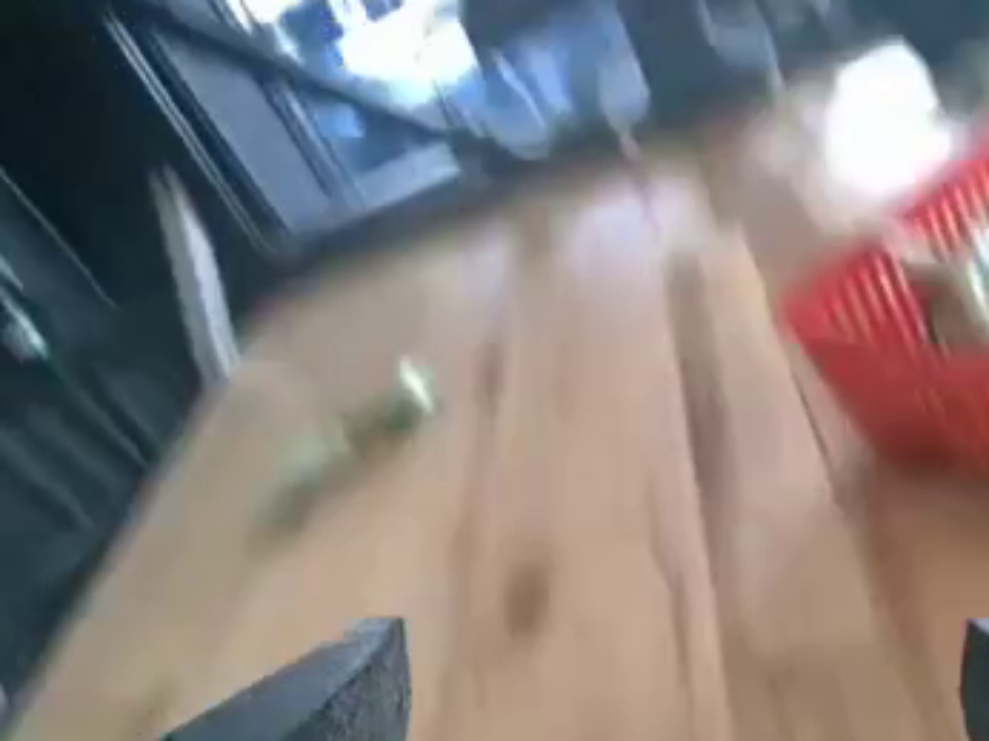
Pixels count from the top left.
Exercise: find the lateral displacement from the fingertips to the basket seen at (978, 410). Give it in cm. right: 8.4 cm
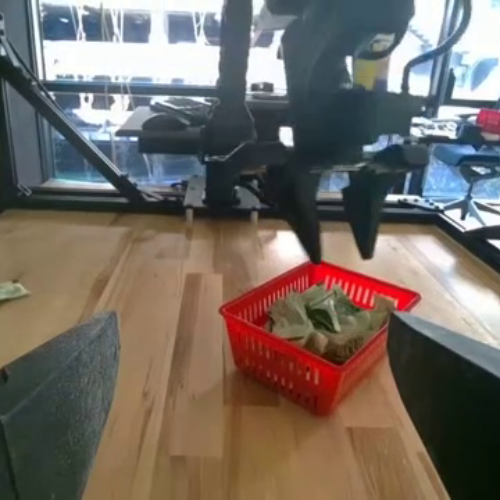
Exercise: find the lateral displacement from the fingertips to the basket seen at (313, 381). Give it in cm. right: 5.6 cm
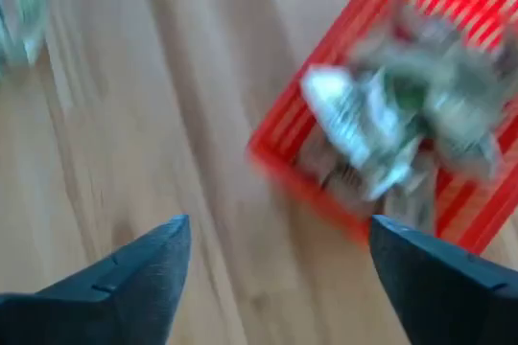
Exercise: find the lateral displacement from the fingertips to the basket seen at (476, 206). Give it in cm. right: 9.6 cm
